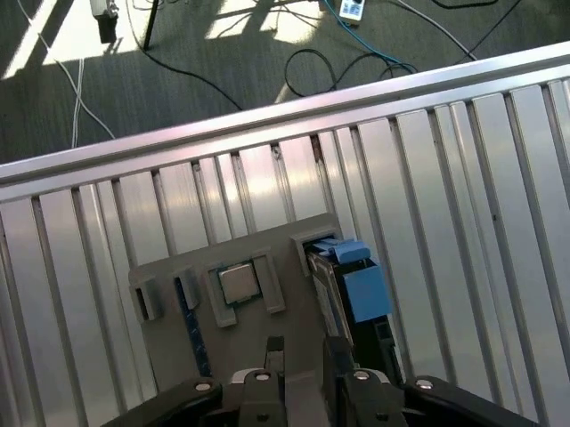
The depth at pixel (61, 34) is 119.0 cm.
The distance from the camera to pixel (337, 120) is 34.9 cm.
Out of the floor at (320, 62) and the small square silver chip at (239, 284), the one further from the camera is the floor.
